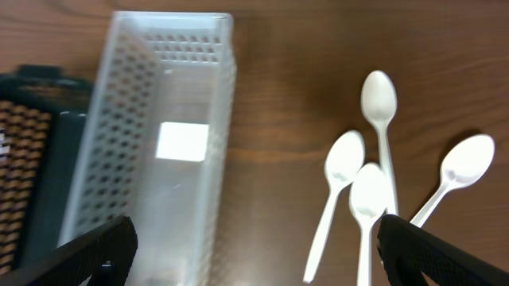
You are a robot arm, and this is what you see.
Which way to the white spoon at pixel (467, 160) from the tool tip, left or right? right
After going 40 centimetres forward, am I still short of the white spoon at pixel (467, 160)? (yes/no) no
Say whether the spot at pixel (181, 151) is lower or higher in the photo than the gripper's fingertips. higher
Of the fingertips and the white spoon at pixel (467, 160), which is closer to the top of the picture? the white spoon at pixel (467, 160)
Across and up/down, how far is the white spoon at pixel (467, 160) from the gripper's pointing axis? right: 22.6 centimetres and down: 5.8 centimetres
